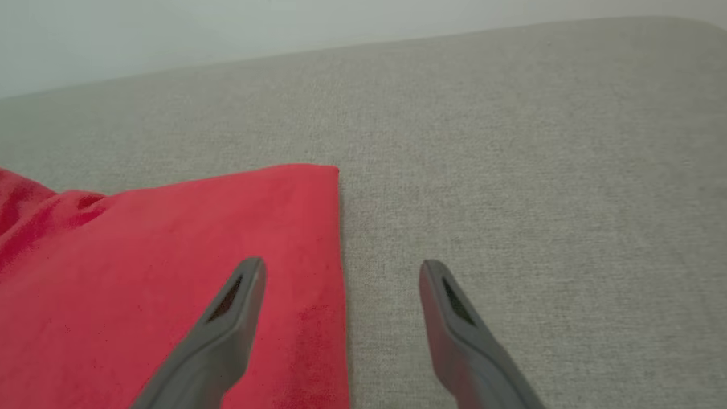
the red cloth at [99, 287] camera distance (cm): 17.1
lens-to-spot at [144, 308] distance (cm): 16.3
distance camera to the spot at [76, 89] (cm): 39.2
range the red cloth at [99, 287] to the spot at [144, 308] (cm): 2.8
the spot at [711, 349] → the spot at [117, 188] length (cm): 32.9
